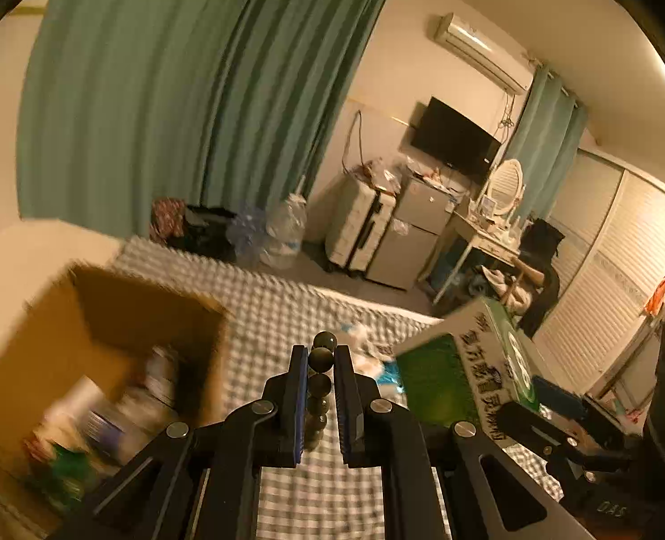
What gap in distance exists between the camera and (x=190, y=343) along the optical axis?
0.290 m

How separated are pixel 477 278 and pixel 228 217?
186.2 cm

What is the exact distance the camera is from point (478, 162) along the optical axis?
1880mm

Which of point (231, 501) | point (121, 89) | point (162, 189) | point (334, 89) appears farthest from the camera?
point (334, 89)

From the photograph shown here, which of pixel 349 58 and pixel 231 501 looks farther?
pixel 349 58

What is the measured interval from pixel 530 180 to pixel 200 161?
2.750m

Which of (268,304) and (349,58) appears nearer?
(268,304)

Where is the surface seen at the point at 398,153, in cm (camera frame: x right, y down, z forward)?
(49.8, -87.1, 189.3)

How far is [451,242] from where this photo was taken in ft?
6.863

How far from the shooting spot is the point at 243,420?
69 millimetres

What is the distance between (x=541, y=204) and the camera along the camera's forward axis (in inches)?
80.36

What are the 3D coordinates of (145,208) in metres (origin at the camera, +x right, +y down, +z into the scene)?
(-0.940, -0.326, 1.146)

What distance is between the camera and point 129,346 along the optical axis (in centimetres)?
28.9

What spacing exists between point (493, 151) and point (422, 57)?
933mm

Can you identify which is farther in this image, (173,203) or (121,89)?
(173,203)

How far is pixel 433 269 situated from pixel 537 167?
1416 mm

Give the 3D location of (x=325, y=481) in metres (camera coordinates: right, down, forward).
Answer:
(-0.005, 0.263, 0.270)

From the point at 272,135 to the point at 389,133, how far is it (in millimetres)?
852

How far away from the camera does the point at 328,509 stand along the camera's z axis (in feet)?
0.784

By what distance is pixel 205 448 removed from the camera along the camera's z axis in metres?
0.059

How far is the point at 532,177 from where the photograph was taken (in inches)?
75.26

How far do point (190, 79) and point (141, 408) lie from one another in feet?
5.690

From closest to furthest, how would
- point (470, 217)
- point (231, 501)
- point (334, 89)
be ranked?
1. point (231, 501)
2. point (334, 89)
3. point (470, 217)
